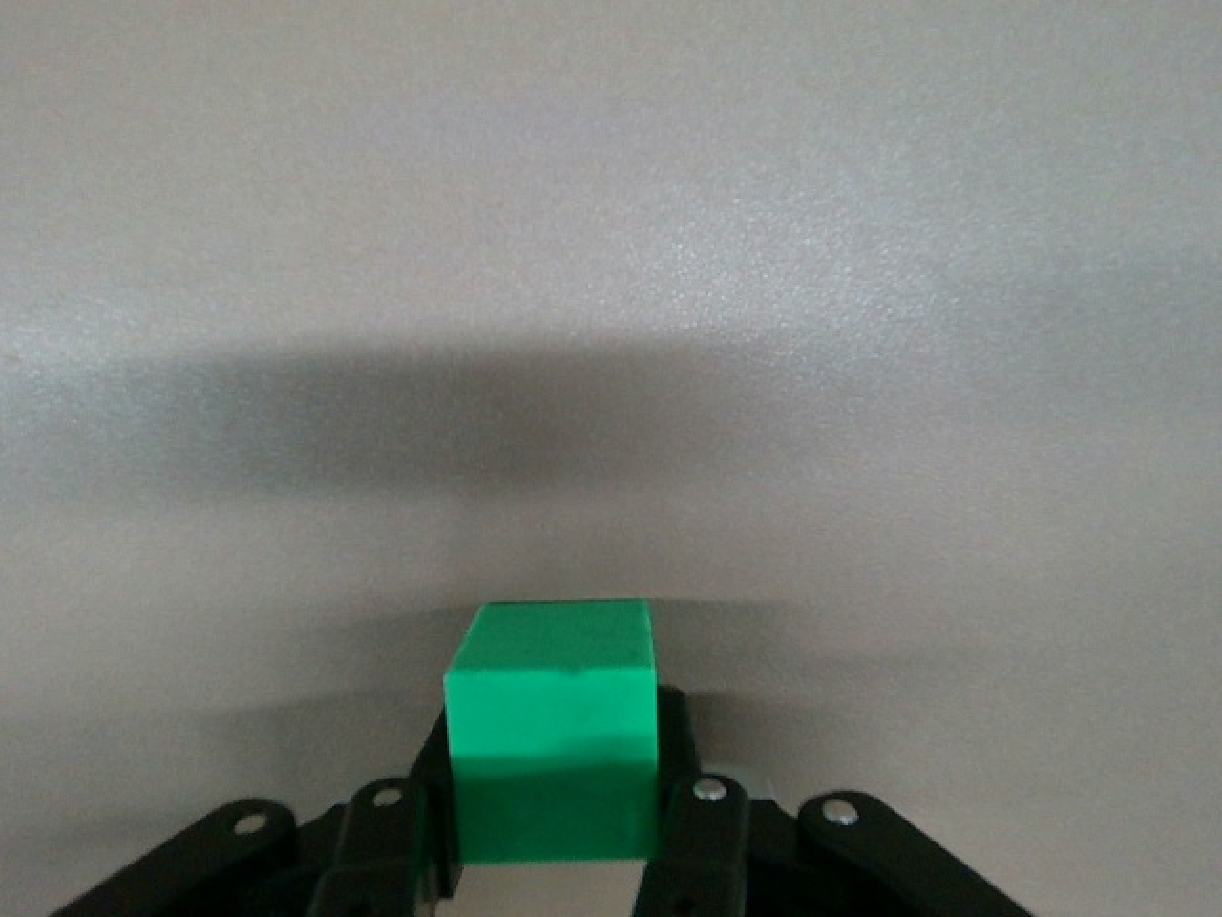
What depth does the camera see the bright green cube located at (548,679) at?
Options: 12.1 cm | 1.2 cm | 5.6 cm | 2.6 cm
12.1 cm
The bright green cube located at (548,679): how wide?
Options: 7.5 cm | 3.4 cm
3.4 cm
